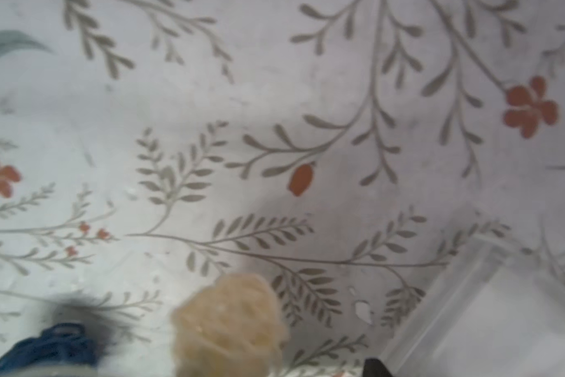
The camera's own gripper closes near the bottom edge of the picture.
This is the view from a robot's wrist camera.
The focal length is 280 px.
Move the end effector until it points at the blue ball at (62, 346) — how far in each direction, sideways and vertical (centimetres)? Round it. Answer in JSON. Count right and up as positive.
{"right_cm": -8, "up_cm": 1}
Report the depth value at the blue ball at (62, 346). Use centimetres. Round it. Answer in JSON.
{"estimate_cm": 9}
